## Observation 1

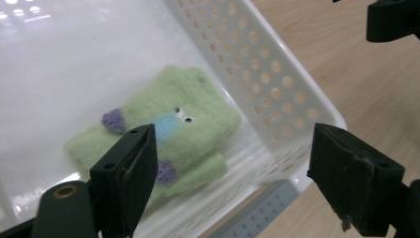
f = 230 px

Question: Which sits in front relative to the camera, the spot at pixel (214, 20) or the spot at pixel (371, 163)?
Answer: the spot at pixel (371, 163)

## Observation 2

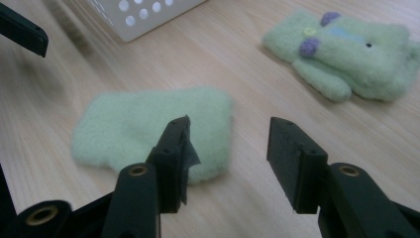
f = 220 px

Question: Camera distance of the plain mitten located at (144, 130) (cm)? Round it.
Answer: 15cm

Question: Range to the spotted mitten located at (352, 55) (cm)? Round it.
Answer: 16cm

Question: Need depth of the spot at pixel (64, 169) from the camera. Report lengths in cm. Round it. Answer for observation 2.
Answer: 16cm

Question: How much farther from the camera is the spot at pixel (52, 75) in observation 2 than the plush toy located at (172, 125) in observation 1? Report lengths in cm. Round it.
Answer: 5cm

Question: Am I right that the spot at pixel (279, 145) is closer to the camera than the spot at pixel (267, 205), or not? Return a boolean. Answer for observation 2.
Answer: true

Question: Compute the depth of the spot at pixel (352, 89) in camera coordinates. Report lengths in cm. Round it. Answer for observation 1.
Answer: 30cm

